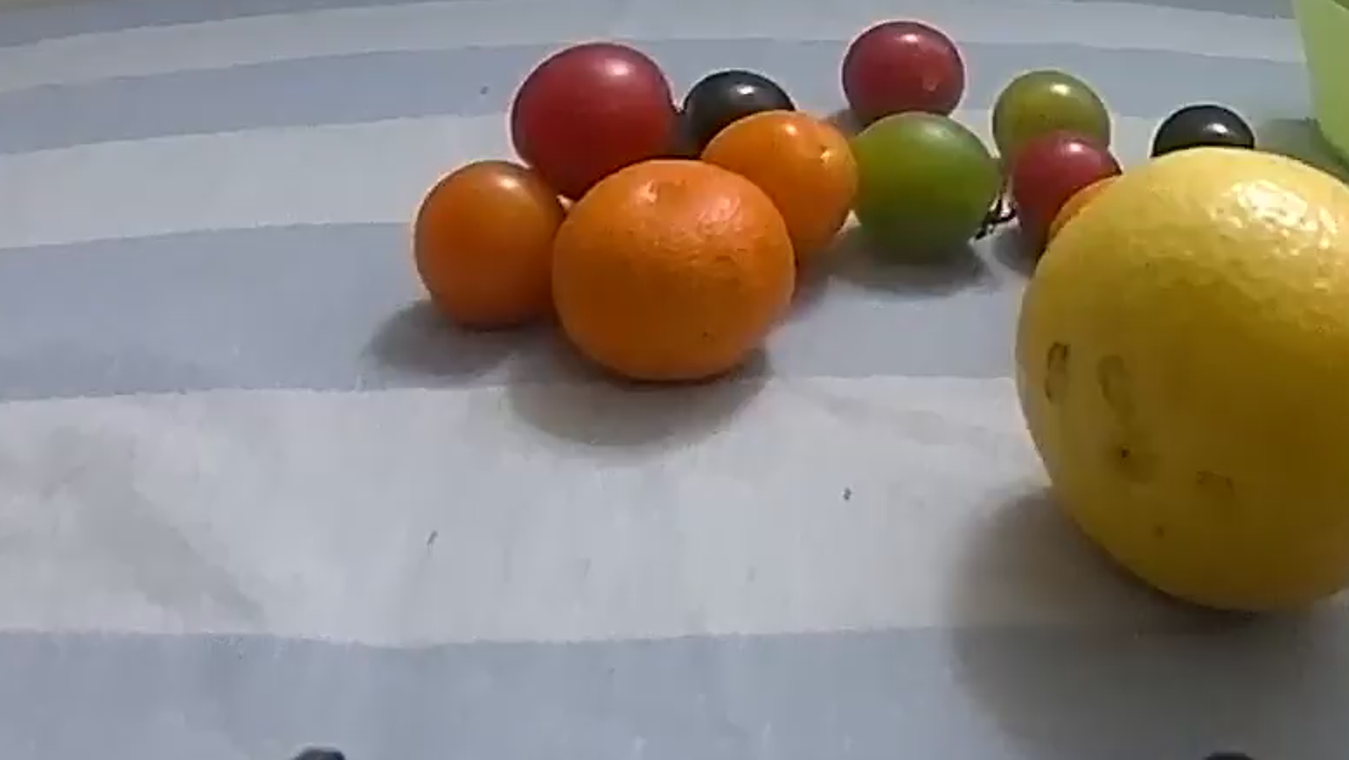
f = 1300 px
Suppose a depth sensor's output is colored so far things are bright and near things are dark. Which of the green tomato at pixel [927, 181] or the yellow fruit at pixel [1236, 346] shows up darker? the yellow fruit
If this image were projected onto a thin screen and watched from behind the screen, would the yellow fruit at pixel [1236, 346] appear to the right or left of the green tomato at pixel [927, 181]? left
In top-left-origin pixel coordinates, is the y of the yellow fruit at pixel [1236, 346] minus the y of the green tomato at pixel [927, 181] positive or negative? positive
If air were blown at the yellow fruit at pixel [1236, 346] from the outside inward toward the photo's middle, which way would the yellow fruit at pixel [1236, 346] be pushed, left or right? left
Would the green tomato at pixel [927, 181] need a longer hook than the yellow fruit at pixel [1236, 346] to pull it in to the camera? yes
